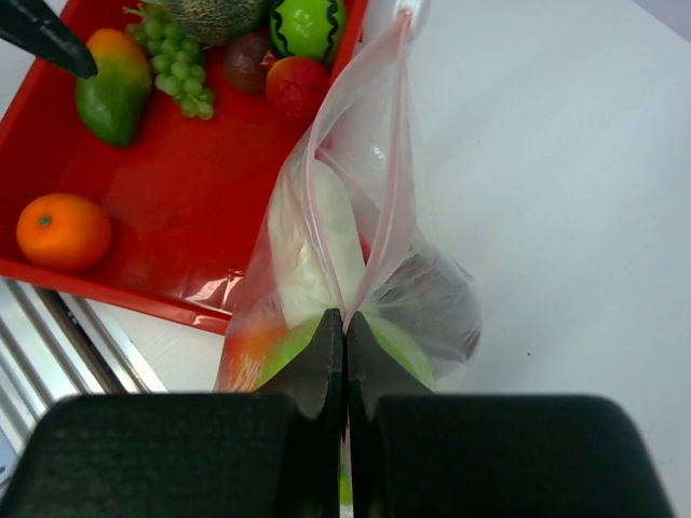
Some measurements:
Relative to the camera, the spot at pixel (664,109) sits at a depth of 0.476 metres.
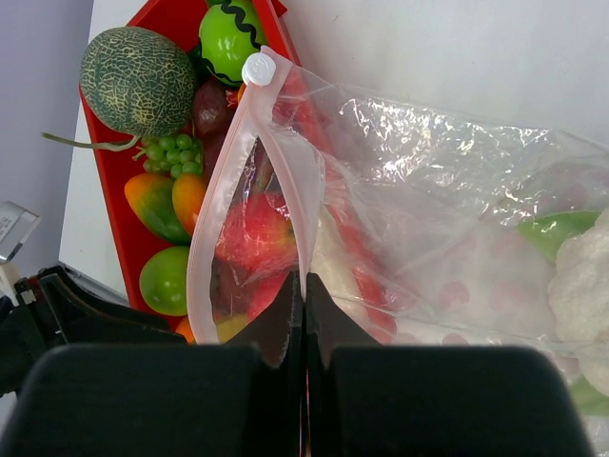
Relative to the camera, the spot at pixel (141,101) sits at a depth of 0.370 metres.
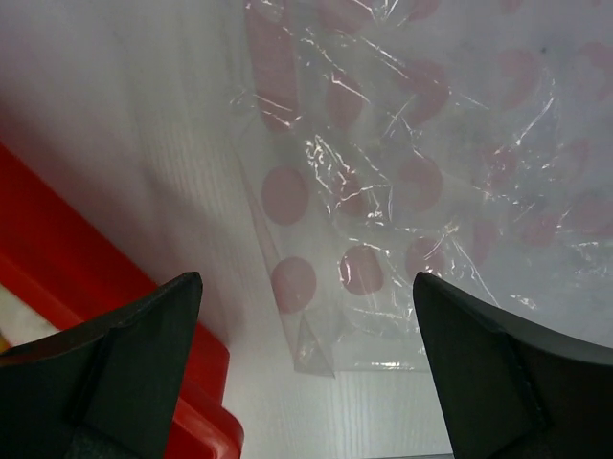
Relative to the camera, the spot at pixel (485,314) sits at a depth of 0.101 metres.
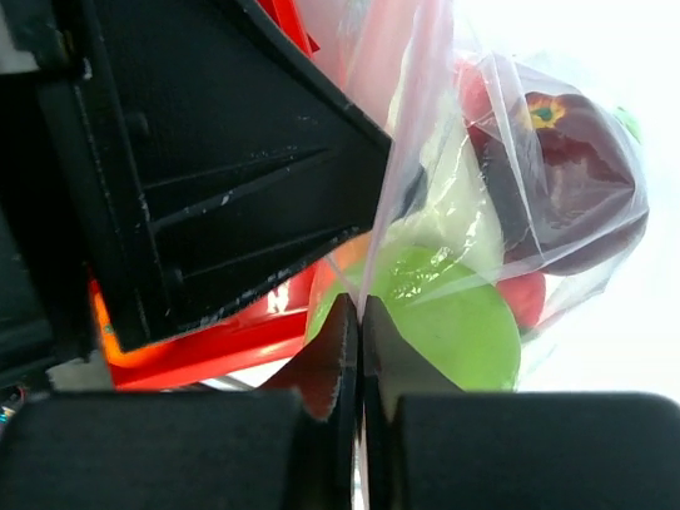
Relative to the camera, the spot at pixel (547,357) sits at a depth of 0.365 metres.
